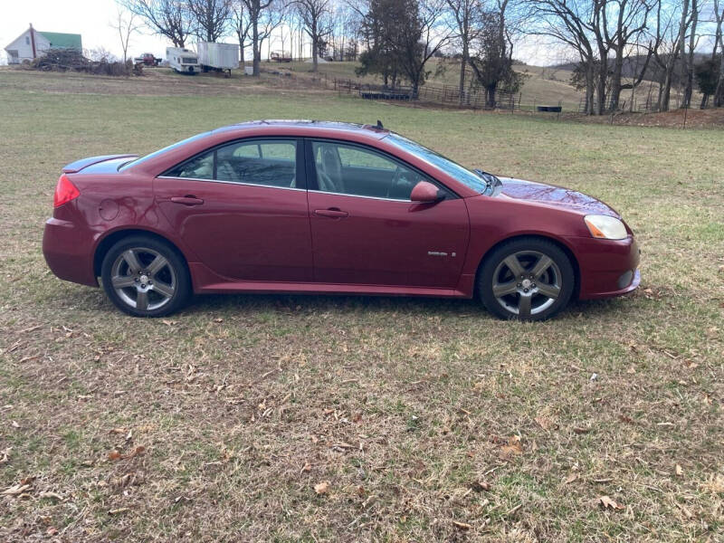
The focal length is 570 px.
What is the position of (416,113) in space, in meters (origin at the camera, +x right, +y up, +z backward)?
(3.26, 9.40, -33.81)

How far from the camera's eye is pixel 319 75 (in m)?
67.9

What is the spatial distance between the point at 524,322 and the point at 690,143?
18329mm

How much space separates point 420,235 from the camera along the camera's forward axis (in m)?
4.25

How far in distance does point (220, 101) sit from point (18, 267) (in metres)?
31.0

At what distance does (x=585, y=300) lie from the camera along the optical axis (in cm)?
461

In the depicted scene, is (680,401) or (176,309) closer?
(680,401)

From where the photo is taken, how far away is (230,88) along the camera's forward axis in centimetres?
4706

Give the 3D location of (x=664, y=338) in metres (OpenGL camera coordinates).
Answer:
(2.21, -0.49, -4.15)

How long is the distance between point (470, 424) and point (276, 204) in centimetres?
216

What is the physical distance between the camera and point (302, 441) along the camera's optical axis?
300 cm

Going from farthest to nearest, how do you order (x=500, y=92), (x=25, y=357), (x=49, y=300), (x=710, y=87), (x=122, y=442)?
1. (x=500, y=92)
2. (x=710, y=87)
3. (x=49, y=300)
4. (x=25, y=357)
5. (x=122, y=442)

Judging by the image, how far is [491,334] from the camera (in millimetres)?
4199

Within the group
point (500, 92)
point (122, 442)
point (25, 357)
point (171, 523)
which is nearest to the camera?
point (171, 523)

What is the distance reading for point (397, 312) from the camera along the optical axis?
4.62 meters

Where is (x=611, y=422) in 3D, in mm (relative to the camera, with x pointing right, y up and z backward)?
(1388, -839, -3162)

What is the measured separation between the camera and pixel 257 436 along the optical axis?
3033 millimetres

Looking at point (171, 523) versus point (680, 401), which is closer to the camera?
point (171, 523)

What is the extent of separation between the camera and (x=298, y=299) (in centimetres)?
492

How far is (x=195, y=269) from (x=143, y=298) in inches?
18.5

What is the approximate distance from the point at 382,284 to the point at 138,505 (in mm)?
2417

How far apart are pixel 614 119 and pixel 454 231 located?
3300 cm

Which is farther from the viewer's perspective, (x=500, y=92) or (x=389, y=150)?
(x=500, y=92)
